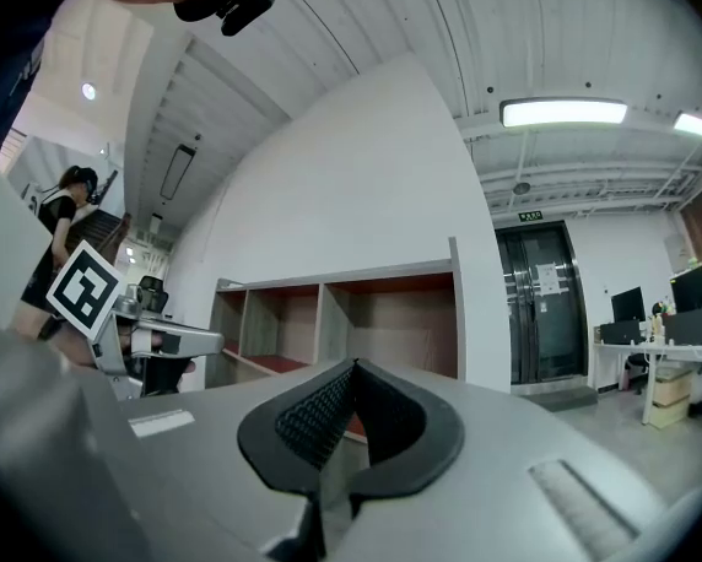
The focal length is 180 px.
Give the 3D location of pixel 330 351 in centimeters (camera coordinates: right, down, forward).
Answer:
(-4.2, 14.5, 36.9)

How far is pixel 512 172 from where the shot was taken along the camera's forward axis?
1.402 m

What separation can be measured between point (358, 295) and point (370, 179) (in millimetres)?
379

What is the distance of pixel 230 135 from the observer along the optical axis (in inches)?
55.52

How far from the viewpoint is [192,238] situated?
199.9cm

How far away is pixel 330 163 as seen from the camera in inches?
27.36

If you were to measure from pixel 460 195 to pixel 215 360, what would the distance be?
40.35 inches

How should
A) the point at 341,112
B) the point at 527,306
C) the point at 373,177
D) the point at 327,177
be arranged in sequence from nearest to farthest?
the point at 373,177, the point at 327,177, the point at 341,112, the point at 527,306

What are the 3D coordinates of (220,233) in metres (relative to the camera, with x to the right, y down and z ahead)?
(-1.024, -0.357, 1.248)

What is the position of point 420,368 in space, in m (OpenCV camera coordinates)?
(0.142, 0.183, 0.351)

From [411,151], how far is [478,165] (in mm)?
1791

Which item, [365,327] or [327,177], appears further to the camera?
[327,177]

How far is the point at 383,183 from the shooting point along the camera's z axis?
517 millimetres

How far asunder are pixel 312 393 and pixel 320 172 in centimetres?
82.8

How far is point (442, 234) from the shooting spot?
1.284ft

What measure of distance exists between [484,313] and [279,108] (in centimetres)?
204.0

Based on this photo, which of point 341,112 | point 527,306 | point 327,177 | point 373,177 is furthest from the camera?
point 527,306

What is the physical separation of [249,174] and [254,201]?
1.692ft

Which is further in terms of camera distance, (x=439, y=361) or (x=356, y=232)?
(x=356, y=232)

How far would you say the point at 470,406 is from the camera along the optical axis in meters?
0.057

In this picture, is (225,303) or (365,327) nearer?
(365,327)

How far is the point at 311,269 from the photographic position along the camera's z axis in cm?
58.6

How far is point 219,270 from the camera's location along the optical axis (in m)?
1.049
